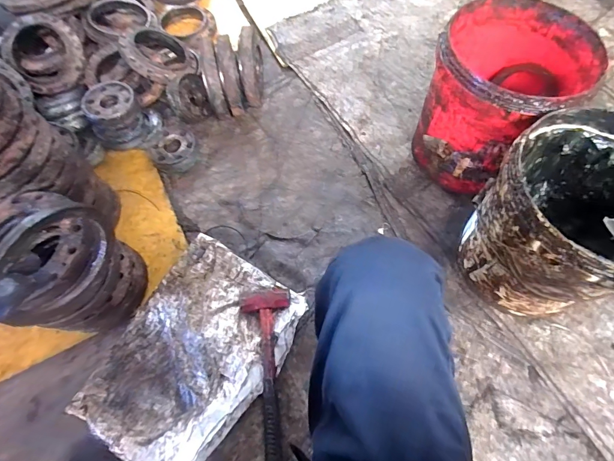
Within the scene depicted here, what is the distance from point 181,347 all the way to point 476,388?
599 mm

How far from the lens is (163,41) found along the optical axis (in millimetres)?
991

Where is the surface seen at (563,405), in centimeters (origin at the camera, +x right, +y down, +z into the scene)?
(49.8, 33.8, 71.1)

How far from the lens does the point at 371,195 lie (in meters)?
0.914

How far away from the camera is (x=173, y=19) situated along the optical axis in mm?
1136

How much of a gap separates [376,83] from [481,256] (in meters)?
0.594

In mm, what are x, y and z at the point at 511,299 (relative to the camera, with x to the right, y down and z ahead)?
(402, 136, 721)

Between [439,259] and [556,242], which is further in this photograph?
[439,259]

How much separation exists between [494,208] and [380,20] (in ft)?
2.679

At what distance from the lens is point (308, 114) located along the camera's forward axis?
3.328 ft

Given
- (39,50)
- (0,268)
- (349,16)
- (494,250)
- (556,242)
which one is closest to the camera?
(0,268)

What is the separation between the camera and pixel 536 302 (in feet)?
2.240

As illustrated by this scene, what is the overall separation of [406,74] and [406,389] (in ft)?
3.155

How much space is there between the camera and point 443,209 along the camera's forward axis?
902 millimetres

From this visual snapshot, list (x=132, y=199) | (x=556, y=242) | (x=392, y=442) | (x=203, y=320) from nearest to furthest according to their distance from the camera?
(x=392, y=442) < (x=556, y=242) < (x=203, y=320) < (x=132, y=199)

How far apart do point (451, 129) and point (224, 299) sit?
0.606 metres

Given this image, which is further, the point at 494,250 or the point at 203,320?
the point at 203,320

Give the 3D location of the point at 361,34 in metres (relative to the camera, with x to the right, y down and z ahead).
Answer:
(0.169, -0.609, 1.130)

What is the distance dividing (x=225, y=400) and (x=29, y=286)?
440 millimetres

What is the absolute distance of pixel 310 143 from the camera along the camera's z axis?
3.194ft

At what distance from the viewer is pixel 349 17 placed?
1164 millimetres

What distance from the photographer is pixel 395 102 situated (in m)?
1.023

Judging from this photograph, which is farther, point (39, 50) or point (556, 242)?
point (39, 50)
